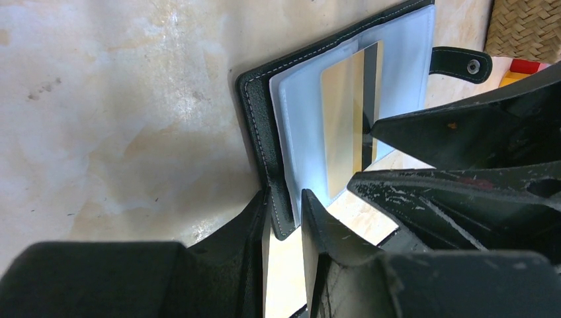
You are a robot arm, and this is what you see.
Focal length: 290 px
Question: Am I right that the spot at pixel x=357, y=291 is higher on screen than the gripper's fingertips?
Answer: Nope.

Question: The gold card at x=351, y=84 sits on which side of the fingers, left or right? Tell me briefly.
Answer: Right, that's it.

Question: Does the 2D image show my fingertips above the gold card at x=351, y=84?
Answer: Nope.

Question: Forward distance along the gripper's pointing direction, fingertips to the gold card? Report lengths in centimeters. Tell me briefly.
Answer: 5 cm.

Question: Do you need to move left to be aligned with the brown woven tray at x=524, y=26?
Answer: Nope.

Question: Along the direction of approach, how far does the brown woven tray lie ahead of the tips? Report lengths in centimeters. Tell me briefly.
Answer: Estimated 18 cm.

